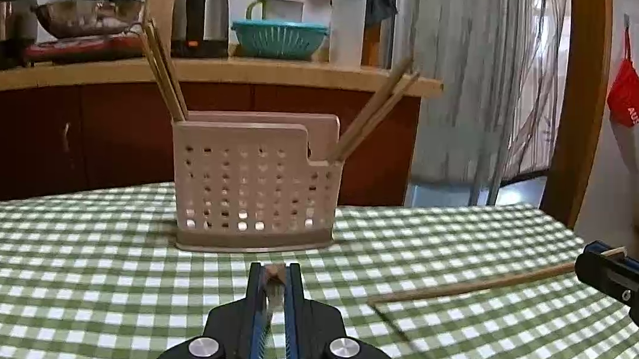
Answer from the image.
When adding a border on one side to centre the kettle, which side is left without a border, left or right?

right

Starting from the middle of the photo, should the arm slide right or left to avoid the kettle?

right

